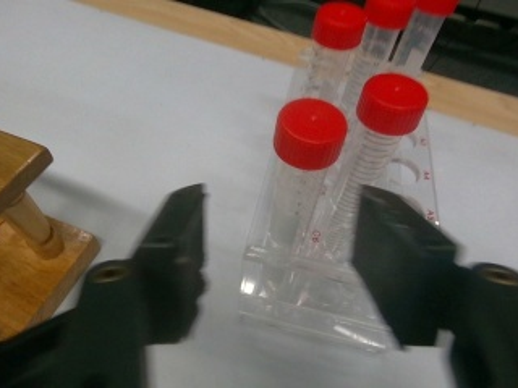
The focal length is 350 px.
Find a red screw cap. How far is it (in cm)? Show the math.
Position in the image: (337, 29)
Endpoints: (315, 19), (362, 31)
Apparent size = √((362 - 315)² + (31 - 19)²) = 49 px
Actual size ≈ 2.0 cm
Depth = focal length · actual size / apparent size = 350 · 2.0 / 49 = 14.3 cm
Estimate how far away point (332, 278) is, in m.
0.14
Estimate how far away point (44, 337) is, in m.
0.06
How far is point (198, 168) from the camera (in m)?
0.26
